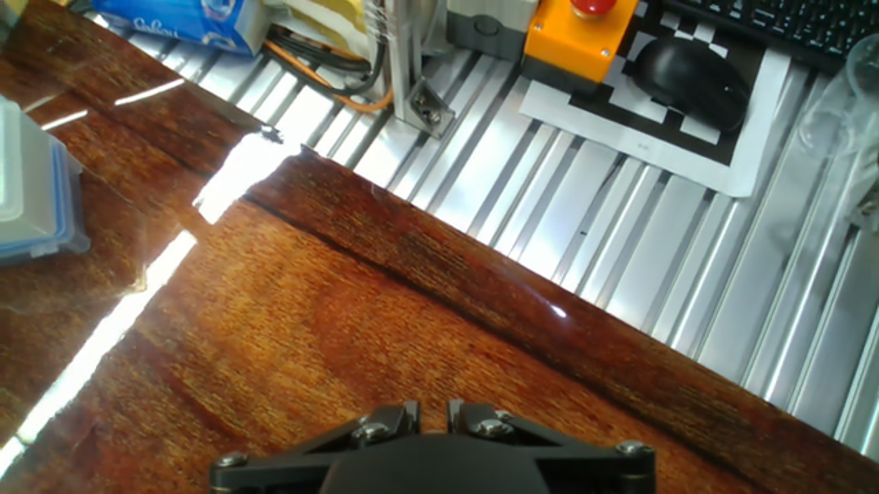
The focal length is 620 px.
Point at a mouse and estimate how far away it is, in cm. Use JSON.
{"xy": [684, 74], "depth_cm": 53.3}
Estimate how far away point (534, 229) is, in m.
0.52
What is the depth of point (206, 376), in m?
0.47
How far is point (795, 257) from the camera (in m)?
0.52
